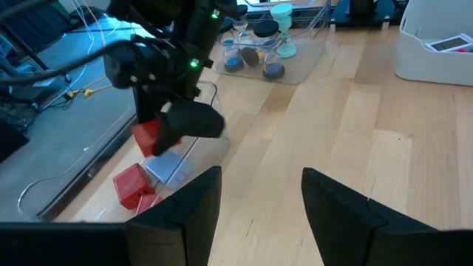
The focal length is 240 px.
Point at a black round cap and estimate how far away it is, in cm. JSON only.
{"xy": [264, 29], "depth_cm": 42.5}
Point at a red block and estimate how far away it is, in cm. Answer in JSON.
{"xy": [130, 181], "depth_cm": 37.2}
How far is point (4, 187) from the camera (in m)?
1.985
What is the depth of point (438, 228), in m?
0.249
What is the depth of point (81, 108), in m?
2.532
